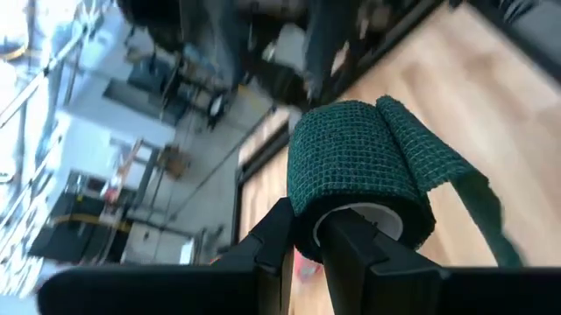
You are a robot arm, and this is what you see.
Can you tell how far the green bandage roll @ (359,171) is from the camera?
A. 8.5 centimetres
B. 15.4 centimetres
A. 8.5 centimetres
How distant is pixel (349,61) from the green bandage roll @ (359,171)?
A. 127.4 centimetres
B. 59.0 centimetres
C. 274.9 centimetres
B. 59.0 centimetres
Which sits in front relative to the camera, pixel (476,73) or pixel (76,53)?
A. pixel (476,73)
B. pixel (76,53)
A. pixel (476,73)
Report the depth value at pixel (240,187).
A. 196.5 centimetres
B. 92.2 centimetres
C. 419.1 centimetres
B. 92.2 centimetres
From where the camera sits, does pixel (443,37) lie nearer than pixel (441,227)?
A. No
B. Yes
A. No
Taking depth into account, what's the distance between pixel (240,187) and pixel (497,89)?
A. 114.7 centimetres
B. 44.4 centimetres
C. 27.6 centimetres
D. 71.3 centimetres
D. 71.3 centimetres
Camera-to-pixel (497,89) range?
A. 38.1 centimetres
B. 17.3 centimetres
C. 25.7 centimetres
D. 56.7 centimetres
A. 38.1 centimetres
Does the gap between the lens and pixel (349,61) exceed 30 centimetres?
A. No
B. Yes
B. Yes
